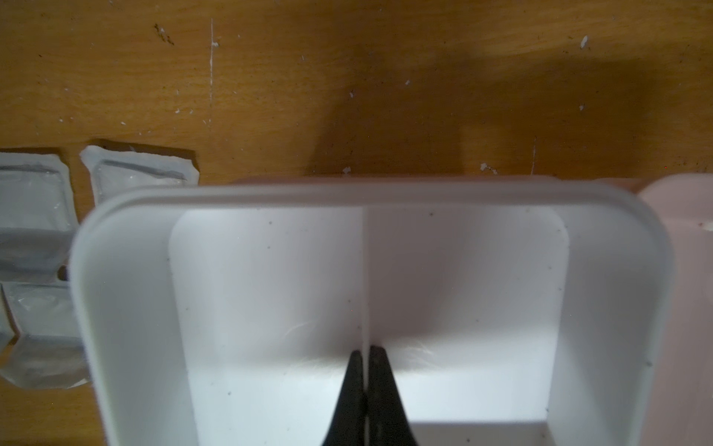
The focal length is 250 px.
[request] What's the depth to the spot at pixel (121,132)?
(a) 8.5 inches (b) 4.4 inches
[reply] a
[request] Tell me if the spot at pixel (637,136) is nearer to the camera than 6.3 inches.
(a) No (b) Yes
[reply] a
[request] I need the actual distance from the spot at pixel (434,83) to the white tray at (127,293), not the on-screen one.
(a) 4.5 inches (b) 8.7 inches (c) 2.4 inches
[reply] b
